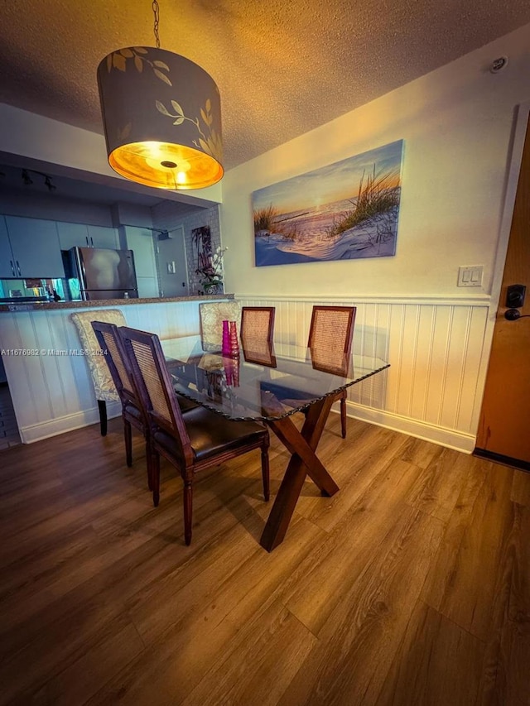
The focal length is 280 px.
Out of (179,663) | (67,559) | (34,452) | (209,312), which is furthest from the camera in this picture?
(209,312)

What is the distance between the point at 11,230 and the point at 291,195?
3643mm

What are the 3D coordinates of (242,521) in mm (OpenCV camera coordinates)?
(-113, 831, 1378)

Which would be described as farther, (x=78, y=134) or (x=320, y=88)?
(x=78, y=134)

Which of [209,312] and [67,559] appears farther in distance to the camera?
[209,312]

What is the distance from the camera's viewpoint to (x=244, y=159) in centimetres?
286

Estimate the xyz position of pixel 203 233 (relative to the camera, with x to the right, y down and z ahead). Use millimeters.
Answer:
(-798, -1543, 3609)

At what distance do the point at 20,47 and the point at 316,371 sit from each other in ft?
7.73

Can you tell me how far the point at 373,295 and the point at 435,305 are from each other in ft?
1.47

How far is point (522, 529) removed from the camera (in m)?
1.29

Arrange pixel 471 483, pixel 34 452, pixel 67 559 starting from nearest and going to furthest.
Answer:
pixel 67 559, pixel 471 483, pixel 34 452

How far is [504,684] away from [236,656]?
0.78 metres

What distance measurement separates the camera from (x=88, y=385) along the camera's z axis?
241cm

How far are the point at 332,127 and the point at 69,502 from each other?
3146mm

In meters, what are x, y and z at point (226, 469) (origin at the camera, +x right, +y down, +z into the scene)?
(-0.25, 0.75, 1.79)

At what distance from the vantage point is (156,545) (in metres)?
1.26

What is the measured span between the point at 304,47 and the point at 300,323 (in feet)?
6.01

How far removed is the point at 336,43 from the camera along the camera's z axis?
152cm

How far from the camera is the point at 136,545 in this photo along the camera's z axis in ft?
4.15

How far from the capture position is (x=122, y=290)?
422 centimetres

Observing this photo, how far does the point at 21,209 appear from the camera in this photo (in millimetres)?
3633

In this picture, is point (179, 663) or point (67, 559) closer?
point (179, 663)

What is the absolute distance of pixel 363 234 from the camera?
2152 mm
